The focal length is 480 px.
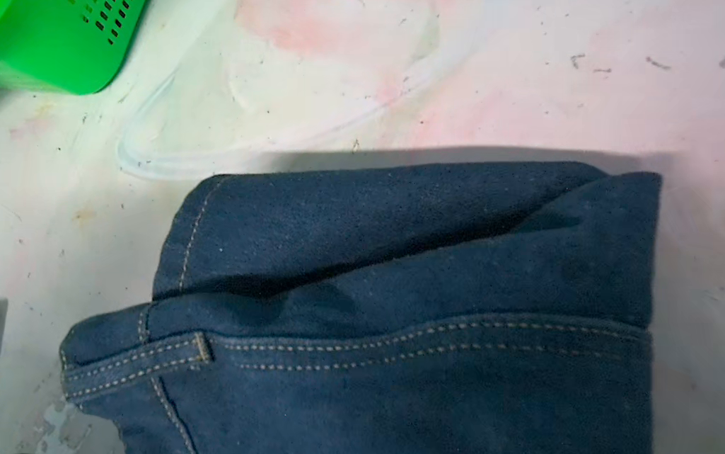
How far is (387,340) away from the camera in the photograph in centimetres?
16.0

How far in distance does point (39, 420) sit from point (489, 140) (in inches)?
12.50

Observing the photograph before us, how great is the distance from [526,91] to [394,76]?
69mm

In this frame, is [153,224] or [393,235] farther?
[153,224]

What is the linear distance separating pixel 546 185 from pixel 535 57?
0.246 feet

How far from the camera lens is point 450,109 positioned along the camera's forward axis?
23.6cm

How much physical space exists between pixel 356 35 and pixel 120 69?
0.703 ft

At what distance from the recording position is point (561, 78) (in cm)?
21.6

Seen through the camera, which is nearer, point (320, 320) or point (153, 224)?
point (320, 320)

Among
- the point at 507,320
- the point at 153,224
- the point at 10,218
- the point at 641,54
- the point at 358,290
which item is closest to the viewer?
the point at 507,320

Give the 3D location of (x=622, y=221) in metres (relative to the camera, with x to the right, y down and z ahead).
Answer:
(0.083, -0.001, 0.155)

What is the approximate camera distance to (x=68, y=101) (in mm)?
404

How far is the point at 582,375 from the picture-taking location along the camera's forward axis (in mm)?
144

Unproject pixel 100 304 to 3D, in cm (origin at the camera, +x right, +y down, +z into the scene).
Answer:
(-17.2, 4.9, 30.8)

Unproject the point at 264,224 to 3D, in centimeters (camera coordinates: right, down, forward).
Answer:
(-4.1, 0.0, 20.2)

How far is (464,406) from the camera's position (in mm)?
149

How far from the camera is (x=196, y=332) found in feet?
0.577

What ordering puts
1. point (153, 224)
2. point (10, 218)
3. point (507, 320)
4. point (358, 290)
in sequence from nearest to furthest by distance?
point (507, 320) → point (358, 290) → point (153, 224) → point (10, 218)

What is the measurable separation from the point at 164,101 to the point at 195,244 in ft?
0.583

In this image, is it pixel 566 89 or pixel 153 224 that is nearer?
pixel 566 89

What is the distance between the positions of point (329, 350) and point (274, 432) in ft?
0.126

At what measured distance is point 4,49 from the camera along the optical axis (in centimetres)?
31.2

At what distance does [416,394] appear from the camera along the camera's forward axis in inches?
6.05
